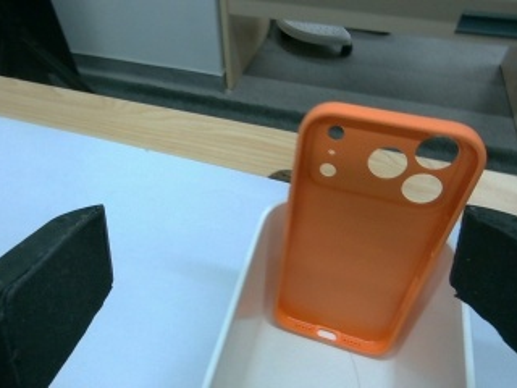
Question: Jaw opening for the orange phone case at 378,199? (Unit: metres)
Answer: 0.075 metres.

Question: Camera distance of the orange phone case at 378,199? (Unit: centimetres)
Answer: 16.7 centimetres.

